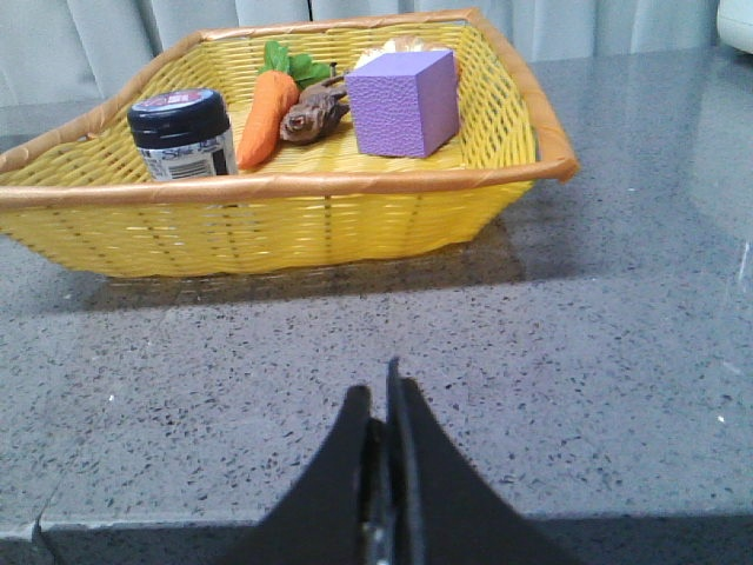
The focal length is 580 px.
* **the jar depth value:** 28.4 cm.
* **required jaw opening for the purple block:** 8.0 cm.
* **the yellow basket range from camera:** 25.1 cm.
